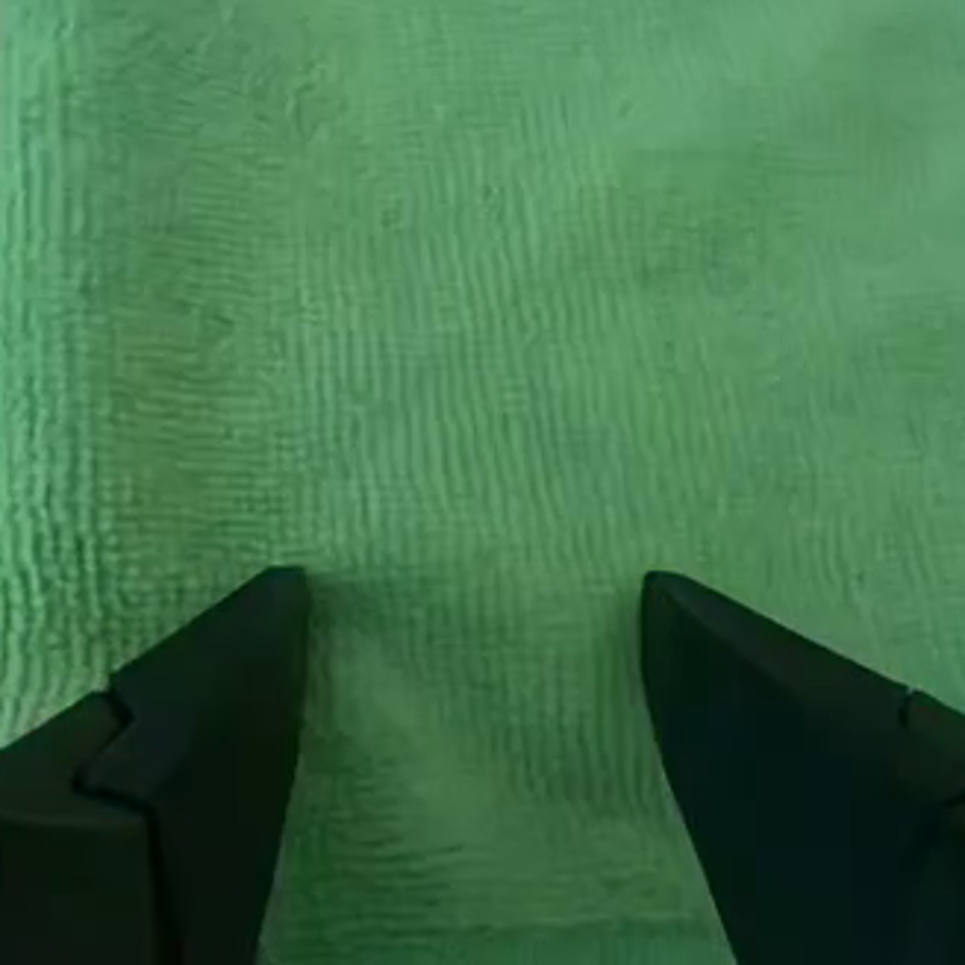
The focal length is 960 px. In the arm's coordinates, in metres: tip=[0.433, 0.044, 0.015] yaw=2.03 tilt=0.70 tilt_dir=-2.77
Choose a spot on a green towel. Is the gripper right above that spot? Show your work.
Green towel: at (560, 263)
Where the gripper would land: (473, 613)
Offset right in the picture ~ 0.012 m
Offset up in the picture ~ 0.044 m
Picture right, in the arm's axes = (cos(yaw), sin(yaw)) = (cos(2.03), sin(2.03)) = (-0.443, 0.896)
Picture up, in the arm's axes = (-sin(yaw), cos(yaw)) = (-0.896, -0.443)
Move = offset right * picture right + offset up * picture up = 0.012 * (-0.443, 0.896) + 0.044 * (-0.896, -0.443) = (-0.045, -0.009) m
Target = tip + move = (0.433, 0.044) + (-0.045, -0.009) = (0.388, 0.035) m
Distance to move = sqrt((-0.045)**2 + (-0.009)**2) = 0.046 m
Lined up (within 0.02 m)? 0.046 >= 0.02, so no
